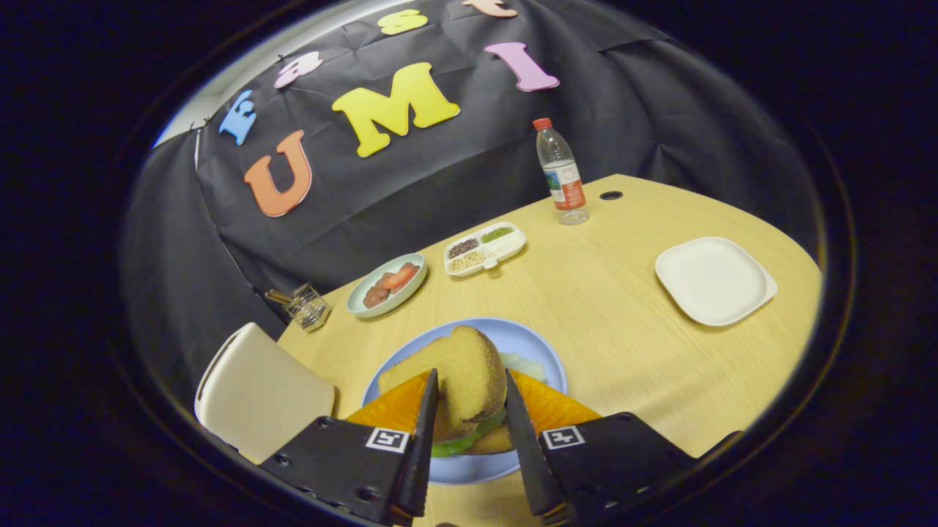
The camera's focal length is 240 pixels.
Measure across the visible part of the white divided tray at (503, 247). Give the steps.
Physical span ≈ 16.9 cm
Edges: (444, 267), (521, 232)
Apparent span = sqrt((521 - 444)^2 + (267 - 232)^2) = 85 px
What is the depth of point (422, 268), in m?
0.442
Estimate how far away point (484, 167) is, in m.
0.682
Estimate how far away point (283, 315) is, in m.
0.738
